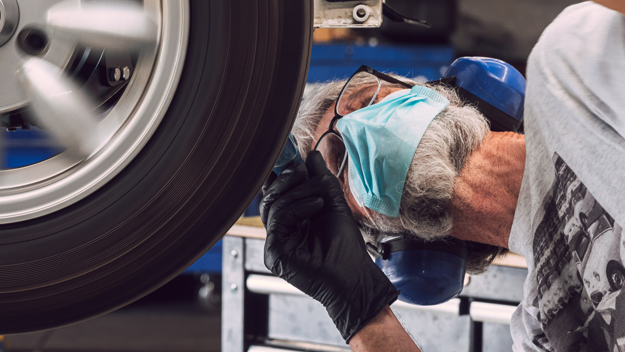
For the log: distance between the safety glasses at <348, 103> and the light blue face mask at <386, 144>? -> About 0.08 metres.
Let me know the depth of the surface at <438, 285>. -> About 1.49 metres.
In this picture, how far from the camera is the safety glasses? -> About 1.43 metres.
